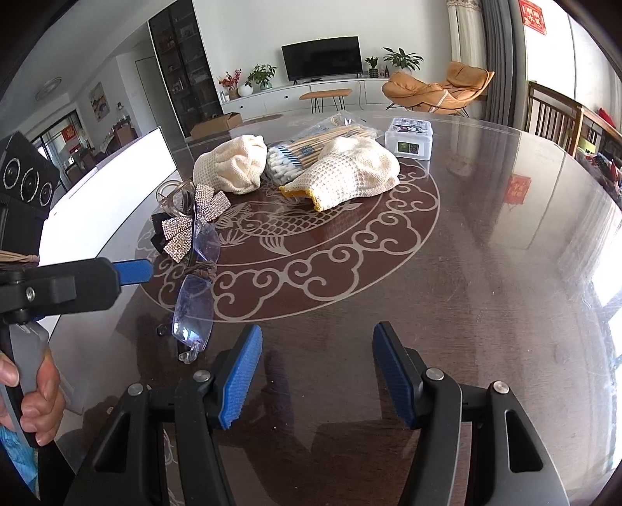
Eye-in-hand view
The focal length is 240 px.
- Can you tell how far pixel (166, 262) is from the camera? Report lengths in centimetres. Tell me briefly.
- Around 20.1 cm.
- Which lies at a shorter distance from the camera: pixel (413, 241) or pixel (329, 153)? Tell me briefly.
- Pixel (413, 241), by the look of it.
- Give me the depth of pixel (362, 77). Report lengths in centimetres. Tell me briefly.
- Roughly 204.6 cm from the viewpoint.
- Measure how far pixel (360, 161) and pixel (413, 241) are from each other. Report lengths in centimetres. Tell me briefly.
- About 8.3 cm apart.
- From the camera's point of view, is pixel (360, 161) more than 42 cm away? (Y/N)
- N.
- how far away is pixel (243, 79) from the camera in this shot
Report lengths in centimetres. Answer in a sentence.
- The depth is 225.1 cm.
- Estimate the camera's range to pixel (328, 173). Report lengths in centimetres. Tell me briefly.
- Roughly 18.2 cm.
